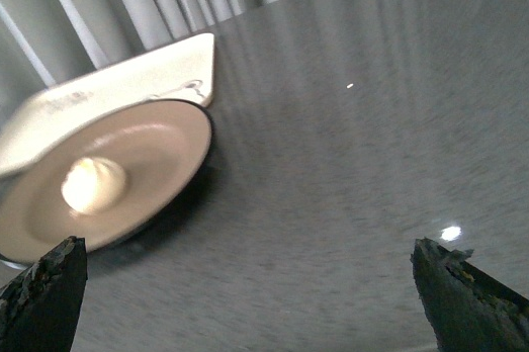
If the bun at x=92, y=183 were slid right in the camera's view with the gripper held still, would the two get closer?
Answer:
yes
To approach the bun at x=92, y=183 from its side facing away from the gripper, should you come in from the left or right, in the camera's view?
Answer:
left
